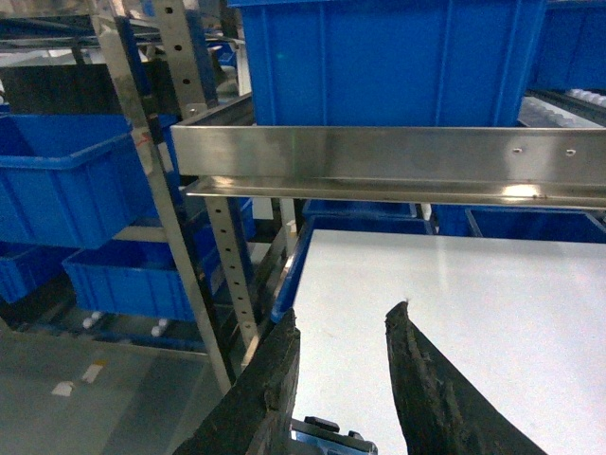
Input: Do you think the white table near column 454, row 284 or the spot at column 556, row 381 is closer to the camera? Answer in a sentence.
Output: Between the spot at column 556, row 381 and the white table near column 454, row 284, the nearer to the camera turns out to be the spot at column 556, row 381.
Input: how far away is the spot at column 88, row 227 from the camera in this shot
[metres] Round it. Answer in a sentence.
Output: The spot at column 88, row 227 is at a depth of 0.65 metres.
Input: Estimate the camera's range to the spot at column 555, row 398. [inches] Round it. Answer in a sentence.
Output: The camera sees the spot at column 555, row 398 at a depth of 14 inches.
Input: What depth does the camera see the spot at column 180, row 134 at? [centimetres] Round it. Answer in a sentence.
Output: The spot at column 180, row 134 lies at roughly 51 centimetres from the camera.
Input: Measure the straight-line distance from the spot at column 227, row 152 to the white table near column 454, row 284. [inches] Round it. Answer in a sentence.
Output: The estimated distance from the white table near column 454, row 284 to the spot at column 227, row 152 is 14 inches.
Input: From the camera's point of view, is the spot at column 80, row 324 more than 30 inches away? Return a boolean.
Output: true
